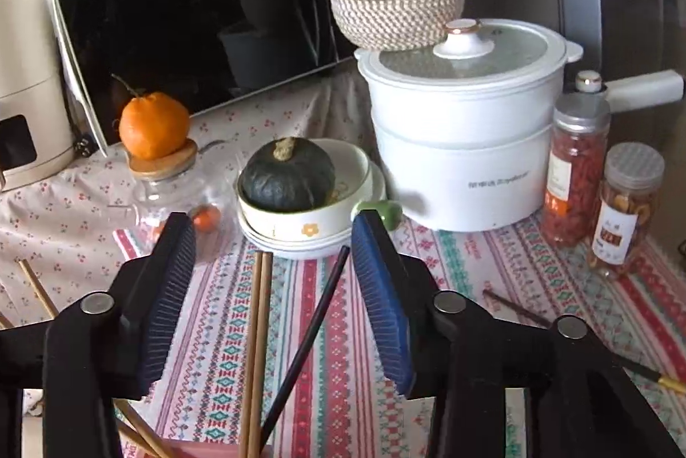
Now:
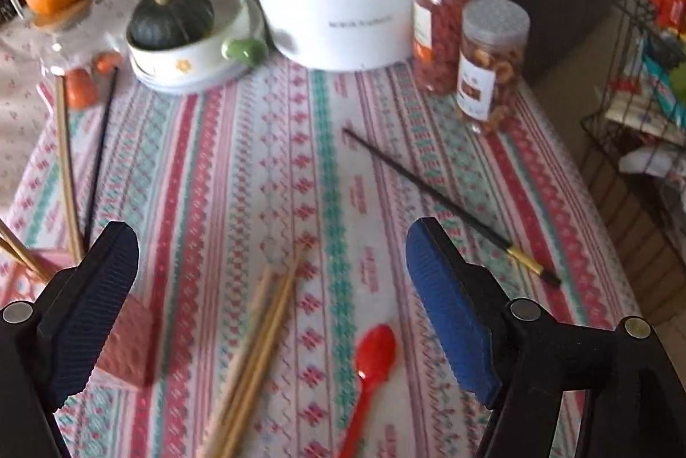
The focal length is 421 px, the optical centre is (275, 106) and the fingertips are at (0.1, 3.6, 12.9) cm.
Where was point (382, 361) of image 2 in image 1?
out of view
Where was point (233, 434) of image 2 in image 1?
out of view
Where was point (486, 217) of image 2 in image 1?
[633, 354]
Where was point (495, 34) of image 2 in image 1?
[640, 178]
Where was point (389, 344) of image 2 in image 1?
out of view
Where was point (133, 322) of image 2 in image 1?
out of view
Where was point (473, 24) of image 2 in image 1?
[619, 172]
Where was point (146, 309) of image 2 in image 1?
out of view
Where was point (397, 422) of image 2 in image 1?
out of view
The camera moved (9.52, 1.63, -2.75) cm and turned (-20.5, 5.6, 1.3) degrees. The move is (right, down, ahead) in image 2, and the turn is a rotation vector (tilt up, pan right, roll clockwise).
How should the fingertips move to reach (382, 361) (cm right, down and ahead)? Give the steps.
In image 1: out of view, so can't triangulate
Depth ≈ 24.0 cm
Right of the camera ≈ 7.2 cm
Down from the camera ≈ 17.2 cm
From the fingertips = (right, down, depth) - fingertips = (7.2, 17.2, 24.0) - (0.1, 3.6, 12.9) = (7.1, 13.6, 11.1) cm
Between the fingers? no
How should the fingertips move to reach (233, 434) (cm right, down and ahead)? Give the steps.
In image 1: out of view, so can't triangulate
Depth ≈ 21.8 cm
Right of the camera ≈ -2.8 cm
Down from the camera ≈ 22.0 cm
From the fingertips = (right, down, depth) - fingertips = (-2.8, 22.0, 21.8) - (0.1, 3.6, 12.9) = (-2.9, 18.4, 8.9) cm
Between the fingers? no
